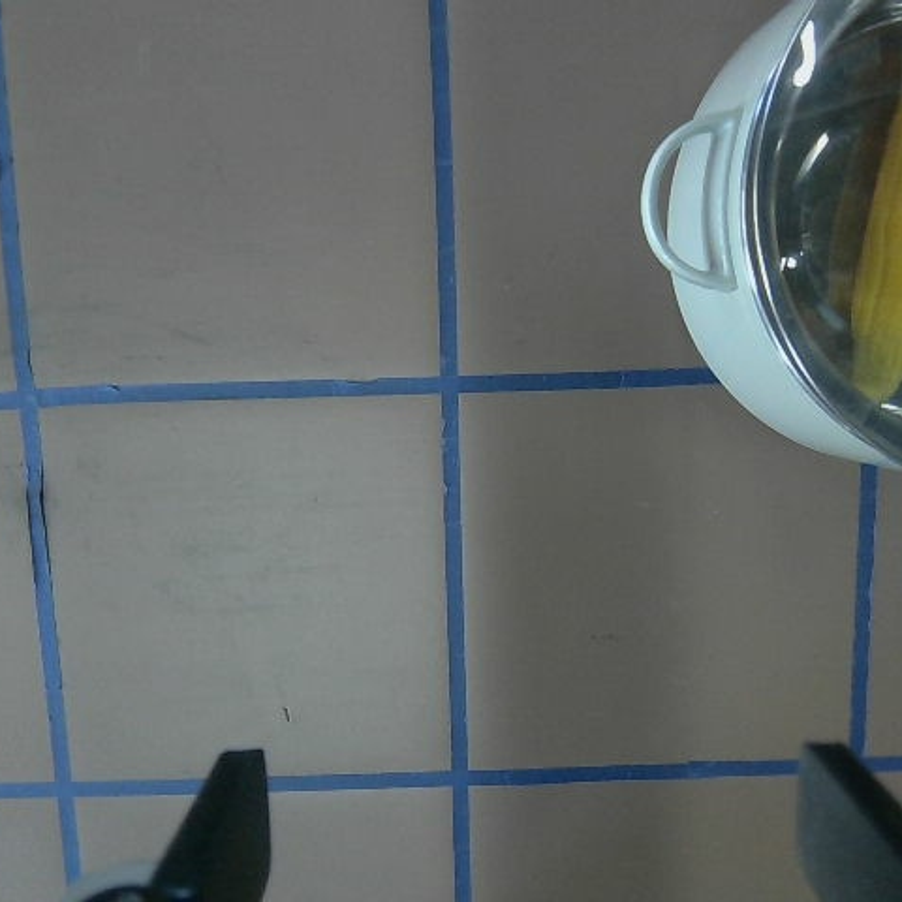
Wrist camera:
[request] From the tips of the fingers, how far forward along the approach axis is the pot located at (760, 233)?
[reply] about 0.205 m
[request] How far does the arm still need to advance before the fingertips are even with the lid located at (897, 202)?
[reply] about 0.256 m
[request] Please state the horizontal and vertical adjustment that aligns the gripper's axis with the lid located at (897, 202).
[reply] right by 0.191 m; up by 0.148 m
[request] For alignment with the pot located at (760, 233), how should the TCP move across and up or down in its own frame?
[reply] right by 0.110 m; up by 0.126 m
